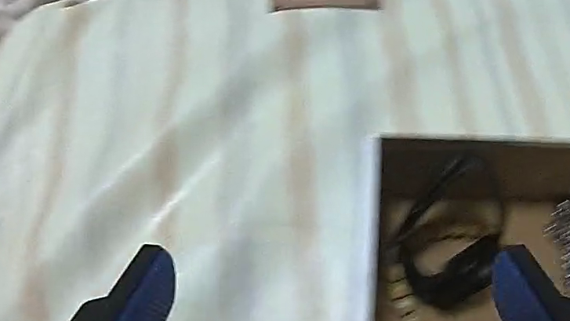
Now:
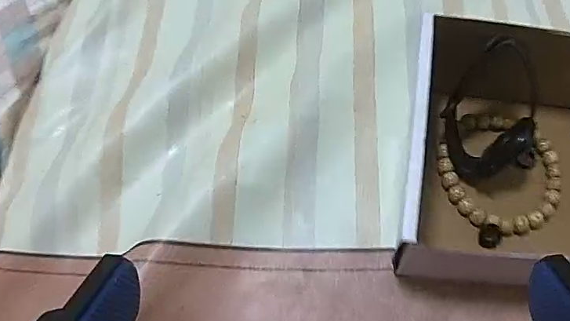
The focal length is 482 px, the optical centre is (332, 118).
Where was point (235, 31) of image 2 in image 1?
[151, 130]
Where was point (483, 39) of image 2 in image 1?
[440, 160]
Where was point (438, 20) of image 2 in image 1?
[385, 142]
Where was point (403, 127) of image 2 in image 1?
[348, 244]
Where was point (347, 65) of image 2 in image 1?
[281, 170]
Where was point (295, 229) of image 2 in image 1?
out of view
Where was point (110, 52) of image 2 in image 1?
[21, 157]
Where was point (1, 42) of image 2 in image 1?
out of view
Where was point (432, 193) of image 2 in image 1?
out of view
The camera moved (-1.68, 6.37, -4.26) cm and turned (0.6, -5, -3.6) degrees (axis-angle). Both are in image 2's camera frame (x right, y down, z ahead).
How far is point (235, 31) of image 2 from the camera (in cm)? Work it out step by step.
Match in image 1: (151, 130)
Lens distortion: too large to triangulate
Depth ~ 32.1 cm
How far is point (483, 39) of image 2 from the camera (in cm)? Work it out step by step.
Match in image 1: (440, 160)
Lens distortion: too large to triangulate
Depth ~ 24.5 cm
